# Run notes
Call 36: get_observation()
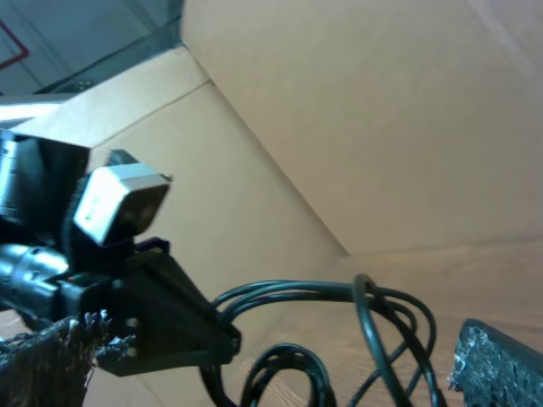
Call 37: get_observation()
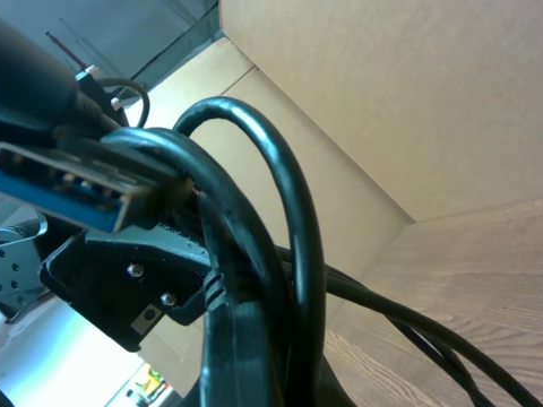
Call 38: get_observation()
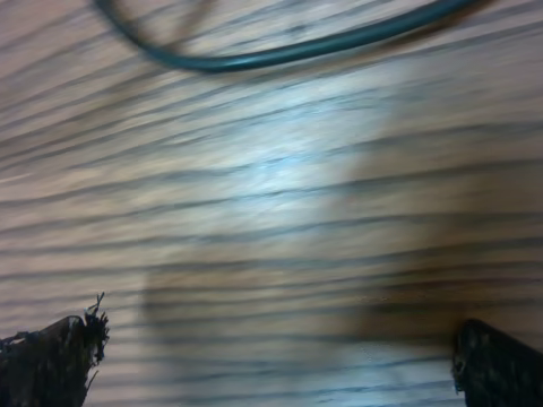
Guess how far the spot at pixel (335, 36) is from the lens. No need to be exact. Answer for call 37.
~674 mm
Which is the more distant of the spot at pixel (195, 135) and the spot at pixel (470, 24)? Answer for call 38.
The spot at pixel (195, 135)
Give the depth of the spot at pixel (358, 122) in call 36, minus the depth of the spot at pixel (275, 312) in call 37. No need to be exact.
586 mm
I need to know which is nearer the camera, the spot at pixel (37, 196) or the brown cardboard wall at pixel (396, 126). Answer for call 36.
The spot at pixel (37, 196)
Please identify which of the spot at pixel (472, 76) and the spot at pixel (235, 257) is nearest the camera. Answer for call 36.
The spot at pixel (472, 76)
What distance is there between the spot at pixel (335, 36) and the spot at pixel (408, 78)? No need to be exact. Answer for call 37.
~160 mm
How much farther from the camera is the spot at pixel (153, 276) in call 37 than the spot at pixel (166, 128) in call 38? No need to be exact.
57 mm
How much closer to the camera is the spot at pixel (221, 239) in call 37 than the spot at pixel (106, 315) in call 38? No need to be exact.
36 mm
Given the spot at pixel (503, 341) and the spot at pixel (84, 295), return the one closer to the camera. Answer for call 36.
The spot at pixel (503, 341)
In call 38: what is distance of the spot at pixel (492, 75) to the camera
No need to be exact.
~88 mm
